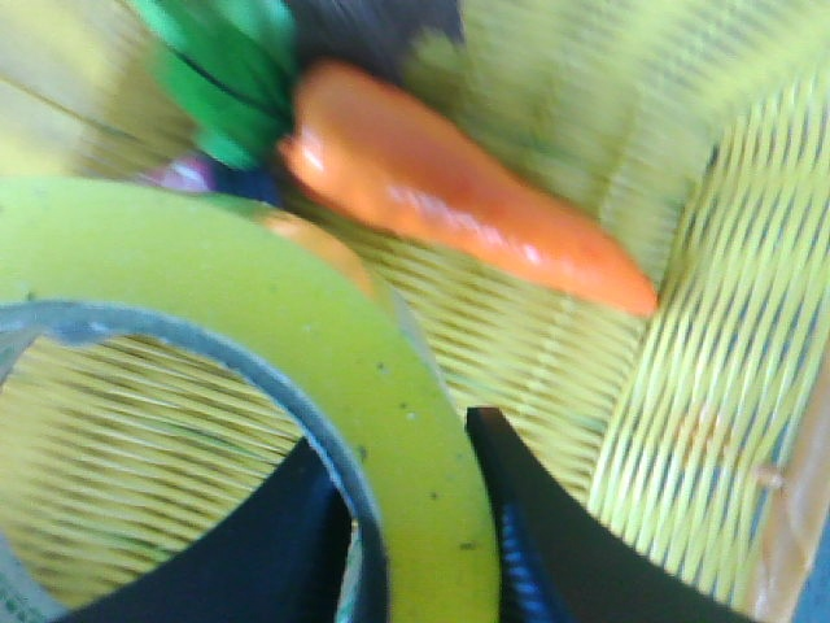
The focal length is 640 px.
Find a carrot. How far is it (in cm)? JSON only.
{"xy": [370, 152], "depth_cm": 19.3}
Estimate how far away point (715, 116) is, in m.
0.240
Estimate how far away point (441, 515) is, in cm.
7.9
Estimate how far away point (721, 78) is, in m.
0.228
